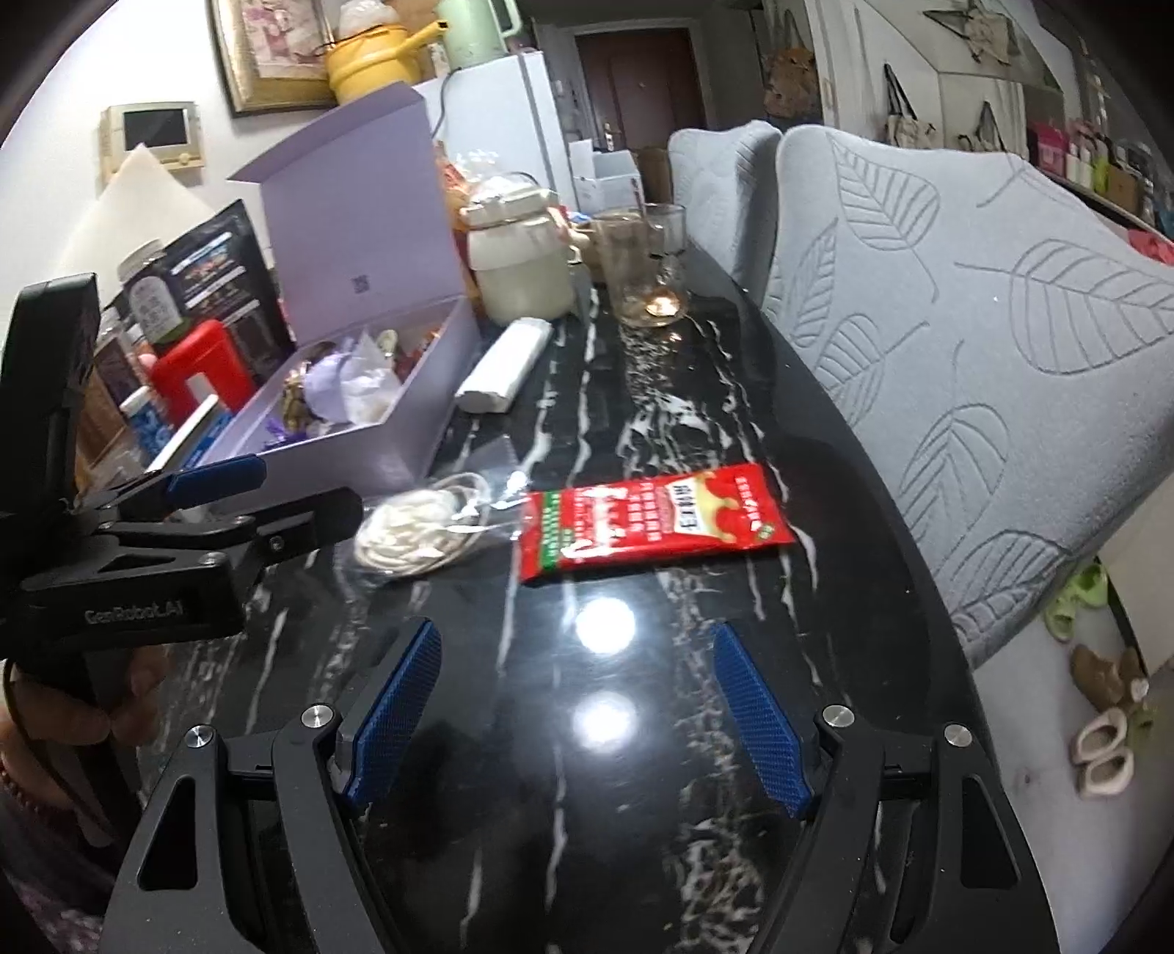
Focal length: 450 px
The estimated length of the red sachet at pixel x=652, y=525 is 0.14m.
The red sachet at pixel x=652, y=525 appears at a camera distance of 0.22m.
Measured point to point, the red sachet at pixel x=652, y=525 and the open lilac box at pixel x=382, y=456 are 0.17m apart.
